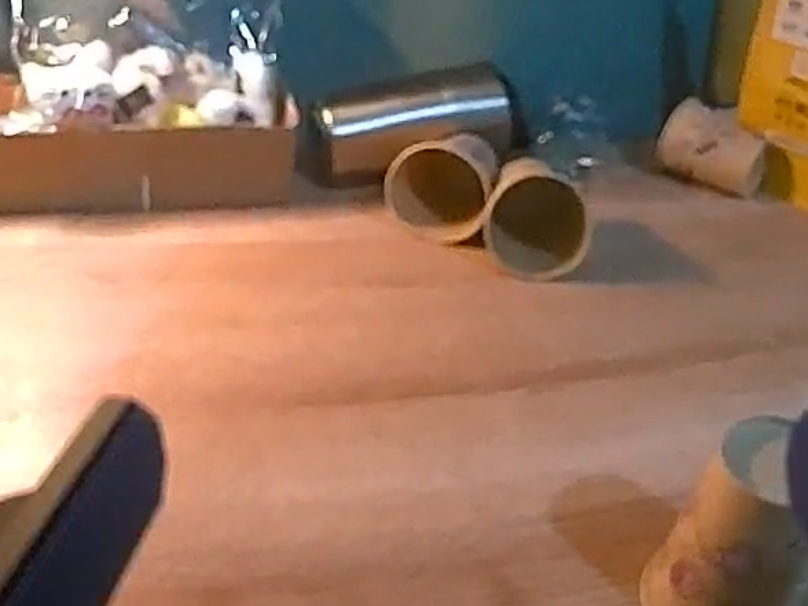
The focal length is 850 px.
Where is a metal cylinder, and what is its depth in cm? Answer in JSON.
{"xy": [370, 125], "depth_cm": 64.1}
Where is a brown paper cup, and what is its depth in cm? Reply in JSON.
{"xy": [728, 579], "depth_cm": 28.0}
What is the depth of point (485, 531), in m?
0.348
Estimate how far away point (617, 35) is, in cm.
77.7
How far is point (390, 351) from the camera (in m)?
0.467
